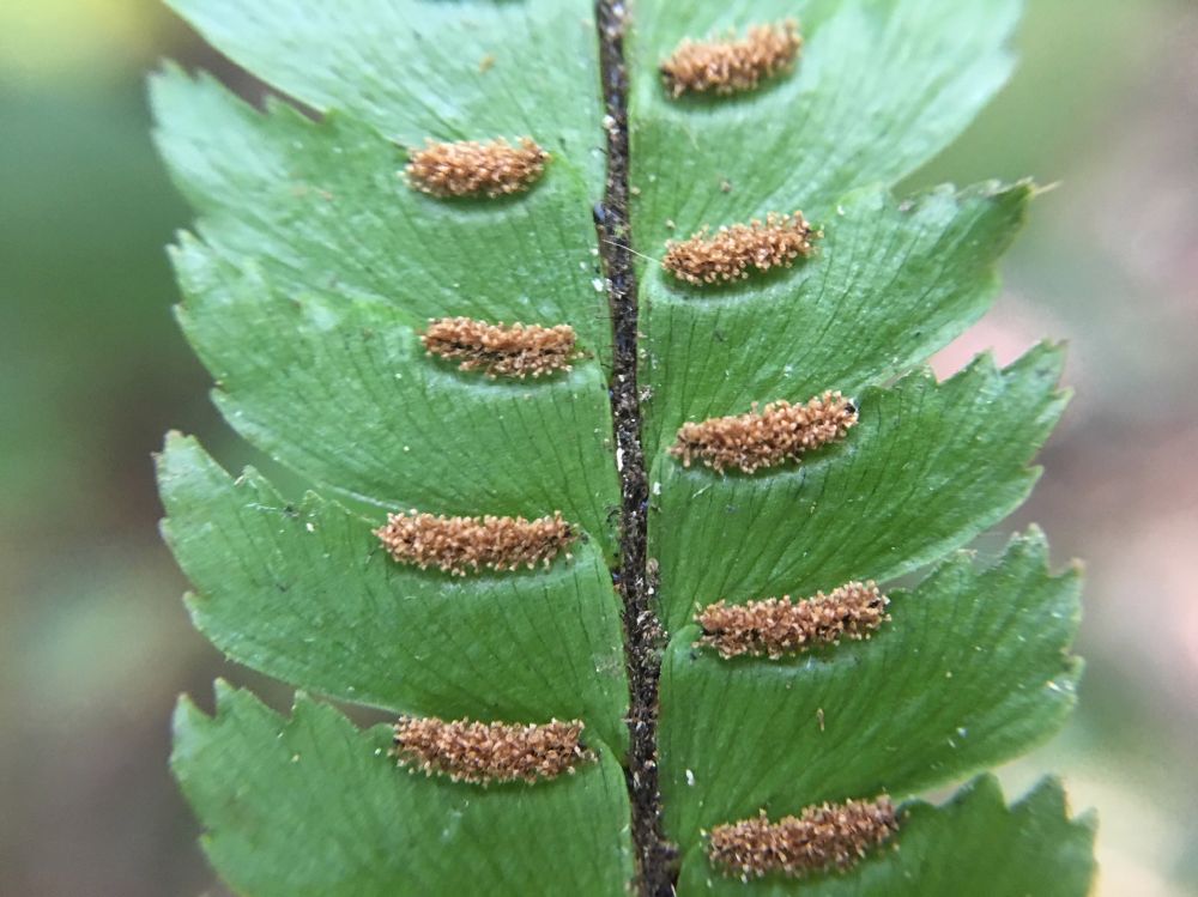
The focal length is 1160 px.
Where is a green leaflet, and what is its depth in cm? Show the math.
Location: (389, 610)
Edge pixels: (163, 527), (627, 689)
Span in the image = sqrt((627 - 163)^2 + (689 - 527)^2) = 491 px
Real span ≈ 1.1 cm
Distance = focal length * real span / span in the image = 1160 * 1.1 / 491 = 2.6 cm
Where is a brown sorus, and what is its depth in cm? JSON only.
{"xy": [475, 540], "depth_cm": 2.5}
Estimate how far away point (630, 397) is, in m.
0.026
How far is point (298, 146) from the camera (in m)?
0.026
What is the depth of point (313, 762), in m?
0.025
